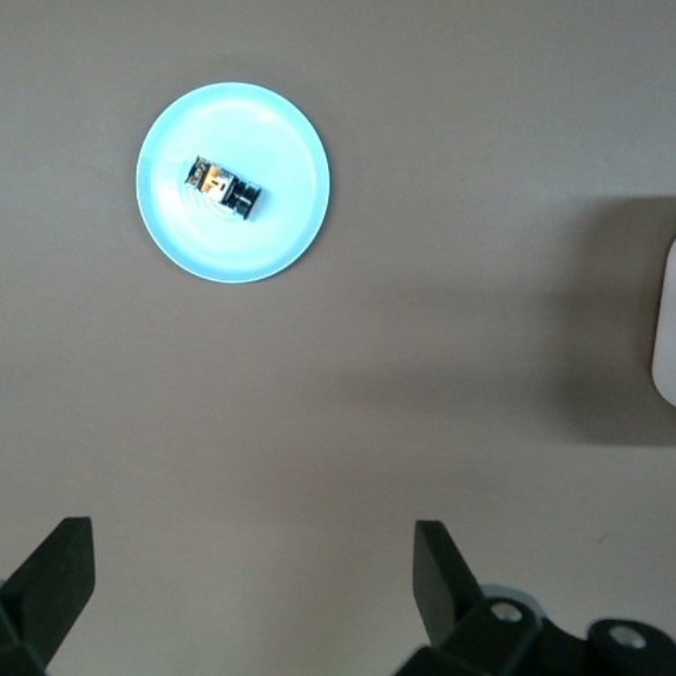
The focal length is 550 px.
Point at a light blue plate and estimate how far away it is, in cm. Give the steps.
Location: (237, 126)
Endpoints: (233, 83), (233, 282)
Apparent size = 282 - 83 = 199 px
Actual size ~ 18.4 cm
Depth = focal length * actual size / apparent size = 550 * 18.4 / 199 = 50.9 cm
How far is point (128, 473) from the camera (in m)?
0.60
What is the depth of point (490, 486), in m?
0.59
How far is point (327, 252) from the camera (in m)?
0.55
